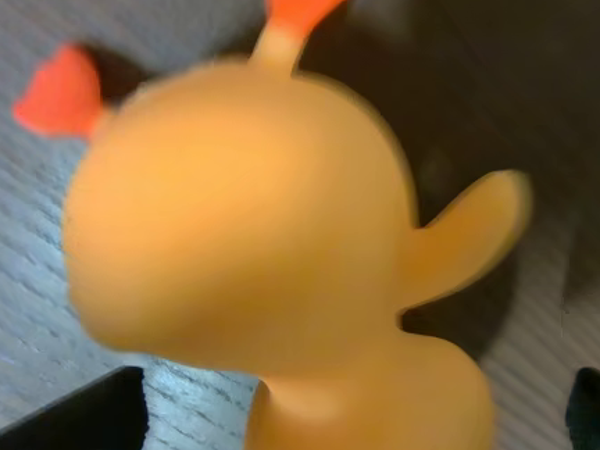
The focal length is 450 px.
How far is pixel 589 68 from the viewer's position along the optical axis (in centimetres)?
8.3

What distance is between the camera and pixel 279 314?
0.07 metres

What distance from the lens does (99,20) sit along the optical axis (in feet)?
0.27

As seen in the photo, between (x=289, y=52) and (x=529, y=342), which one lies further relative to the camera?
(x=529, y=342)

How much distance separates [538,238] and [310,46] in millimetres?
64

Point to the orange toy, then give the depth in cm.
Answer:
[250,246], 6.6 cm

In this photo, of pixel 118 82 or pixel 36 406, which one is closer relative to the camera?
pixel 118 82

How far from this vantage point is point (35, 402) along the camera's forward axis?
111 mm

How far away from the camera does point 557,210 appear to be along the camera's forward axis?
9.4 centimetres

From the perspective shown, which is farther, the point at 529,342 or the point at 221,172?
the point at 529,342

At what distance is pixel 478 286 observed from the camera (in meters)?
0.10

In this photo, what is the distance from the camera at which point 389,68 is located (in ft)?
0.27

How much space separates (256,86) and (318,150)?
0.044 feet

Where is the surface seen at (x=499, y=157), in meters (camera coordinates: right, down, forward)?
(0.041, -0.014, 0.090)

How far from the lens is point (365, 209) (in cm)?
6.9

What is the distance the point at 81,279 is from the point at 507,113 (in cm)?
8.2

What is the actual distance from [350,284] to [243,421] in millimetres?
63

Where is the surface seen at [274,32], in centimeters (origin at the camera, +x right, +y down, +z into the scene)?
(-0.4, -3.2, 7.7)
